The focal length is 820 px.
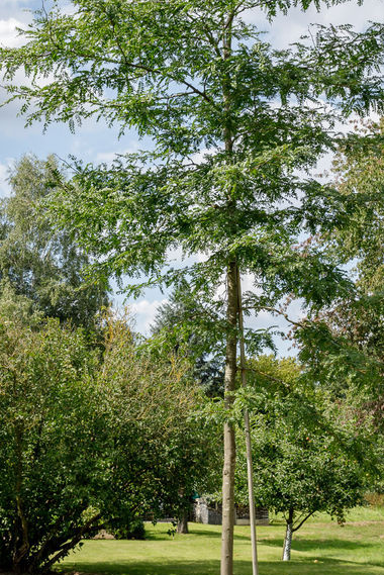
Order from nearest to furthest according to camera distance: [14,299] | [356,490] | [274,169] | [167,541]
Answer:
[274,169] < [356,490] < [167,541] < [14,299]

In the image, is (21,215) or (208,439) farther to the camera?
(21,215)

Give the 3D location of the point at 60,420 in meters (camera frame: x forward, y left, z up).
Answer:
(17.43, 2.75, -2.77)

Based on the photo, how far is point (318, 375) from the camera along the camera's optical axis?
6158 mm

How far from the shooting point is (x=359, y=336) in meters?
26.2

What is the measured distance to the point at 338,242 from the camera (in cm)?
693

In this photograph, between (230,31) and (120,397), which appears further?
(120,397)

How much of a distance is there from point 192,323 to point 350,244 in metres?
1.85

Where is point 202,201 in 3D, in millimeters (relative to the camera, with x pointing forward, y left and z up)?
(6153, -81, 646)

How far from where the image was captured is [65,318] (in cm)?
4115

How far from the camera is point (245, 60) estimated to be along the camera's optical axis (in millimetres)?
6078

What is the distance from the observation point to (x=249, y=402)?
18.7ft

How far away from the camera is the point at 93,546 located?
86.7 ft

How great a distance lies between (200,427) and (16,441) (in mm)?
3793

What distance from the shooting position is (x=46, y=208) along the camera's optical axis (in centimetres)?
632

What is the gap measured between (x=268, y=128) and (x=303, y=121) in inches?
11.8

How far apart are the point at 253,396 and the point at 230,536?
1287mm

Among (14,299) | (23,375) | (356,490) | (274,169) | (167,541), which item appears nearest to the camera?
(274,169)

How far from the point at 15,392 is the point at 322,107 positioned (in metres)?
12.4

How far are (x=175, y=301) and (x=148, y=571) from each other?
15.0 m

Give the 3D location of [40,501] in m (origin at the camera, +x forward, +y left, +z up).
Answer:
(17.84, 3.20, -4.54)

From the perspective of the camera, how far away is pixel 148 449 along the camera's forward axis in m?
18.1
